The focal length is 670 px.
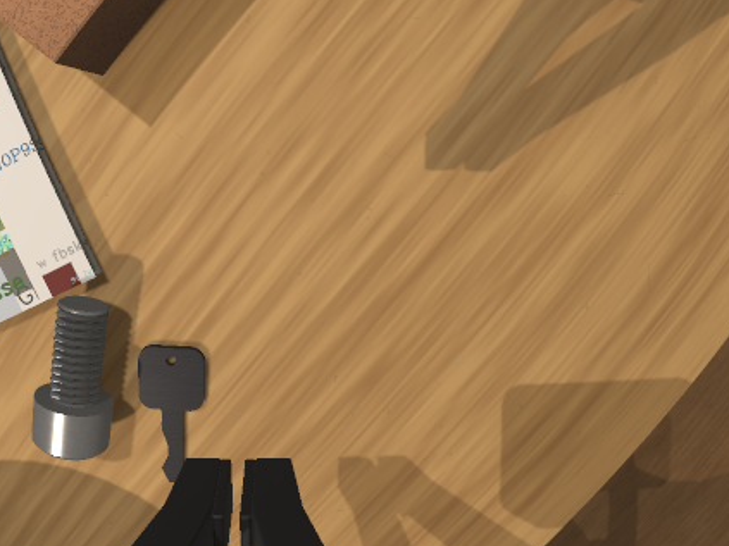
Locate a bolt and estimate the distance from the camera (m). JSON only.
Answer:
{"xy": [74, 384], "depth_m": 0.225}

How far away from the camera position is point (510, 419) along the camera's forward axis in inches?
10.79

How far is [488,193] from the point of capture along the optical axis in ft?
0.827

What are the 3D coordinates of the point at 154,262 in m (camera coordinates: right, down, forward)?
(-0.078, -0.004, 0.242)

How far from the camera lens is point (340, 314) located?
25.5 cm

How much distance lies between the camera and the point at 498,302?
0.262 m

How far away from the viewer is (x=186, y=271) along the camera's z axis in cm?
24.4

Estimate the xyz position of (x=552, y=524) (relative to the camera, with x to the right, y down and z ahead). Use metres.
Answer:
(0.089, 0.115, 0.290)

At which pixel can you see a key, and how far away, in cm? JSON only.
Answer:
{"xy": [171, 393], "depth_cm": 25.0}

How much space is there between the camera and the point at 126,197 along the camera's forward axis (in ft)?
0.773

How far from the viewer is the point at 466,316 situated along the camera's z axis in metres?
0.262

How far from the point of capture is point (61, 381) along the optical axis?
224 mm
